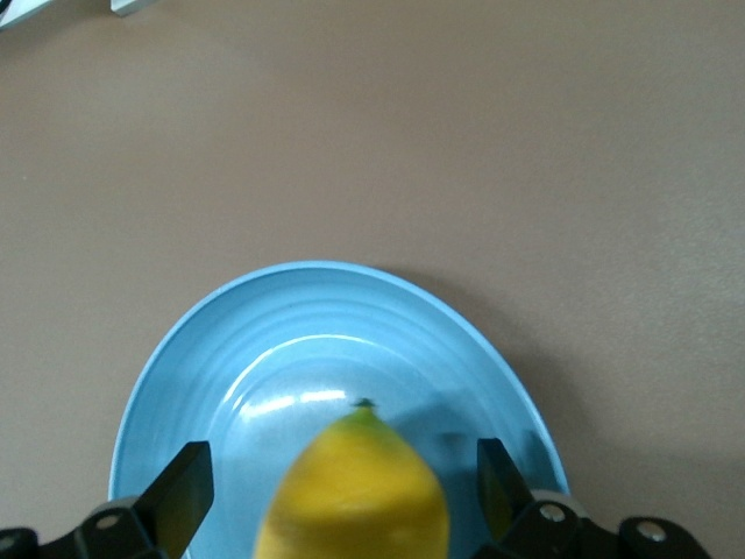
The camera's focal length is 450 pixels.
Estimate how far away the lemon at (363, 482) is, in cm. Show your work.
Physical size ≈ 5.2 cm
Opposite edges: (283, 482), (438, 482)
Size in the image = 438 − 283 = 155 px
Distance from the camera = focal length × physical size / size in the image = 450 × 5.2 / 155 = 15.1 cm
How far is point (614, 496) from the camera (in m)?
0.155
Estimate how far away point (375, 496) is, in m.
0.139
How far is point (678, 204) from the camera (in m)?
0.158
